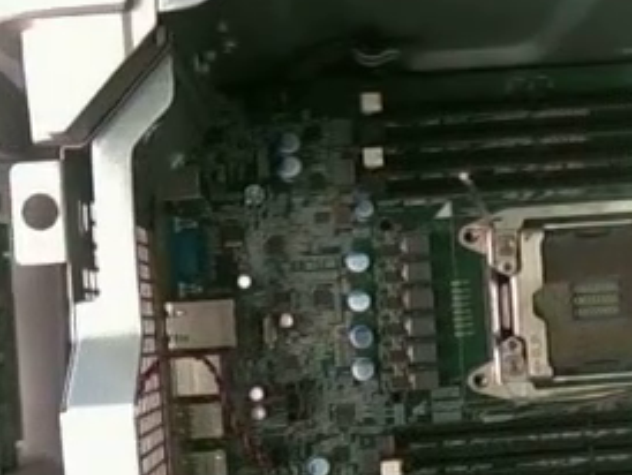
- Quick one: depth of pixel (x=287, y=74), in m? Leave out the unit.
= 0.347
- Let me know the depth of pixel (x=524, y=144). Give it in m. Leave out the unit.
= 0.355
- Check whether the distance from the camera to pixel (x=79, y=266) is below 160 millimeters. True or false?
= False.
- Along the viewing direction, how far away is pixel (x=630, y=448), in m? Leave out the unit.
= 0.343
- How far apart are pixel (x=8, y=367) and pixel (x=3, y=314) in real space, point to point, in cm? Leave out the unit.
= 2.0
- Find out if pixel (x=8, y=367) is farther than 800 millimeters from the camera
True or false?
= False.
